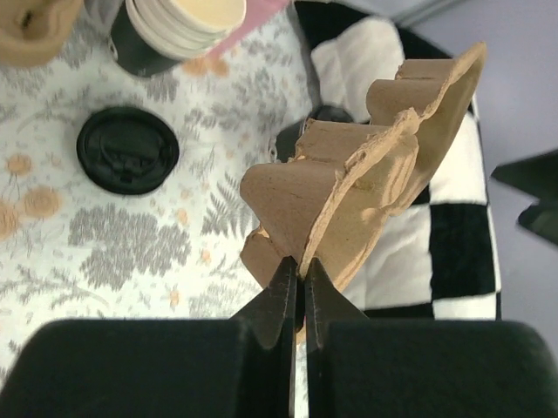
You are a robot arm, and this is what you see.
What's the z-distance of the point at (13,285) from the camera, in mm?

354 mm

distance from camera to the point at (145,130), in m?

0.41 m

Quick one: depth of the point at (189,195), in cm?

48 cm

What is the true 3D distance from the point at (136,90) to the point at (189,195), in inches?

5 in

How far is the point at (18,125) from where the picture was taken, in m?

0.37 m

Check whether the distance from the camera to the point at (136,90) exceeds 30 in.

no

